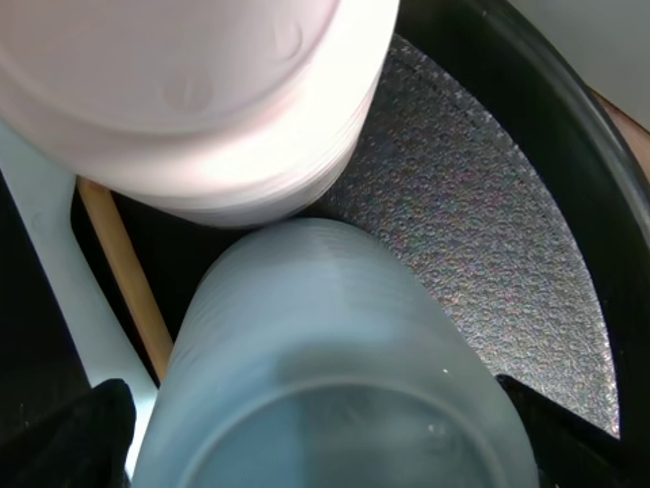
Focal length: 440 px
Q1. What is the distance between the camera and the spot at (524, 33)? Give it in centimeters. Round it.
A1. Roughly 12 centimeters.

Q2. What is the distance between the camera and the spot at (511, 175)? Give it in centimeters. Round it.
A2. Roughly 14 centimeters.

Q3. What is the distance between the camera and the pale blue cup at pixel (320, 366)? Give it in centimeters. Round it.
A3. Roughly 6 centimeters.

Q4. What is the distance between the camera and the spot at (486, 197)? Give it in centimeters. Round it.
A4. Roughly 14 centimeters.

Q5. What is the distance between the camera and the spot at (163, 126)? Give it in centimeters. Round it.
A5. Roughly 5 centimeters.

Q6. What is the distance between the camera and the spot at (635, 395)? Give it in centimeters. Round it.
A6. Roughly 15 centimeters.

